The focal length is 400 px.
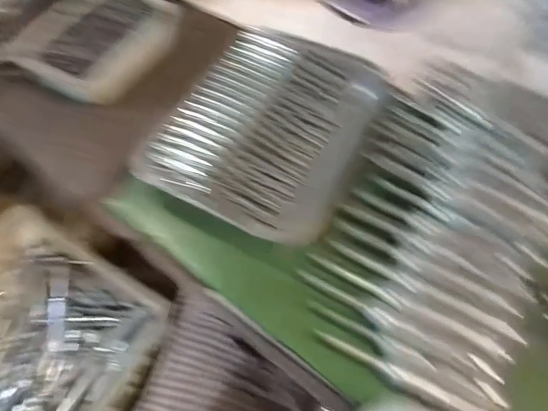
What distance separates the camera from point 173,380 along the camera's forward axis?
47.2cm

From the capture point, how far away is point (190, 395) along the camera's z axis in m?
0.460

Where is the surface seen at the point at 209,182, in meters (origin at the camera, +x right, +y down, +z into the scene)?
(-0.064, -0.023, 0.394)

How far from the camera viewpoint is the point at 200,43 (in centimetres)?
50.8

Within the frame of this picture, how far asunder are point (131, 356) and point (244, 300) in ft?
1.079

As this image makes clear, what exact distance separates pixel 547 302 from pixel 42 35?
61.8cm

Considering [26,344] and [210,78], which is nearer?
[210,78]

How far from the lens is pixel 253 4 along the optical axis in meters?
0.613

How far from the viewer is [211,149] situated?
16.11 inches

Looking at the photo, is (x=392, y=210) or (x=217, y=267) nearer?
(x=392, y=210)

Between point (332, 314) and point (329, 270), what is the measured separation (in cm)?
3.6

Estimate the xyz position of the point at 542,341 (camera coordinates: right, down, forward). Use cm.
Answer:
(22.9, 11.5, 36.7)

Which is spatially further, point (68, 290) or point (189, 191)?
point (68, 290)

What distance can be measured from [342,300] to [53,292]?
1.822ft

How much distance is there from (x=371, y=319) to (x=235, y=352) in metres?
0.189

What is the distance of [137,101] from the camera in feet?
1.648

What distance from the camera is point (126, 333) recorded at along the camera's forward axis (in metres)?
0.666

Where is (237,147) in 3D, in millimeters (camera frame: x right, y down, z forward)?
(-39, -62, 418)

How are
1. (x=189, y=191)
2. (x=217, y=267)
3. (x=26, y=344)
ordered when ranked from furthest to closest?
(x=26, y=344)
(x=217, y=267)
(x=189, y=191)

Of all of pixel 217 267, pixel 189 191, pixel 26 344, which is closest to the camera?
pixel 189 191

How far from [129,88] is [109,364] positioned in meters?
0.441

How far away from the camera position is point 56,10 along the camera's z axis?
490mm

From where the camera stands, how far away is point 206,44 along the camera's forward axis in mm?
509
